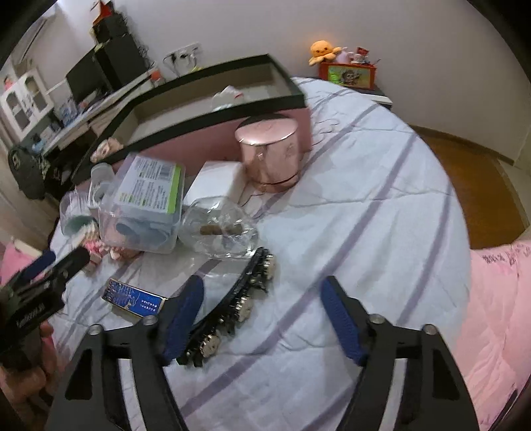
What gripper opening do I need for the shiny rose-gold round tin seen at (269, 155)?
4.5 cm.
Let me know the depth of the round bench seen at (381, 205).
13.8 cm.
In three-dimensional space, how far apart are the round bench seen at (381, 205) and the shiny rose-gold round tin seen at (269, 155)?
9.3 cm.
